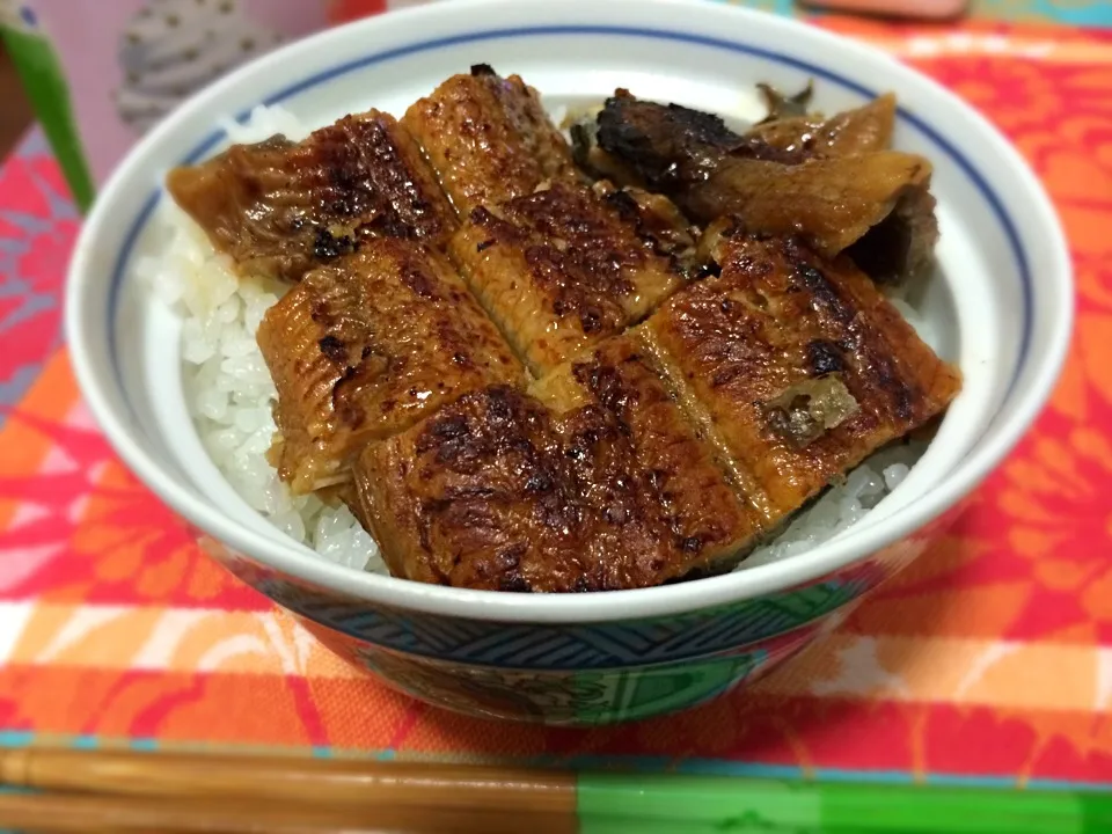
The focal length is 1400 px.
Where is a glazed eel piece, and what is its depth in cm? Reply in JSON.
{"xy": [660, 437], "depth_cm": 20.4}
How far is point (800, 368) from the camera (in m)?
0.208
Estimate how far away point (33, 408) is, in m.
0.284
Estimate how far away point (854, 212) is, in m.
0.219
